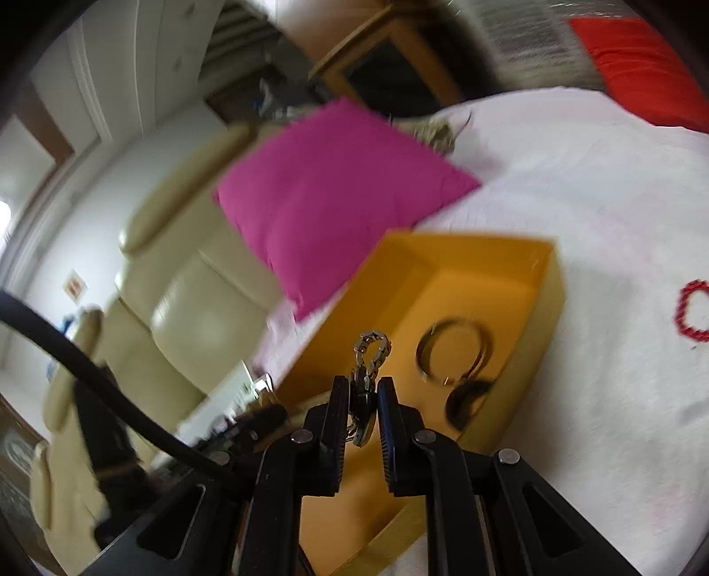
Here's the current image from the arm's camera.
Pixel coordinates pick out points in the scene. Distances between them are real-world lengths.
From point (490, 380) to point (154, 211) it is 776 mm.
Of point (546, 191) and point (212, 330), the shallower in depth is point (546, 191).
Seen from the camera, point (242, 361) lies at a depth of 460 mm.
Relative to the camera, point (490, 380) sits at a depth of 184 mm.
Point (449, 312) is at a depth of 255 mm.
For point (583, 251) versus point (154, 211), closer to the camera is point (583, 251).
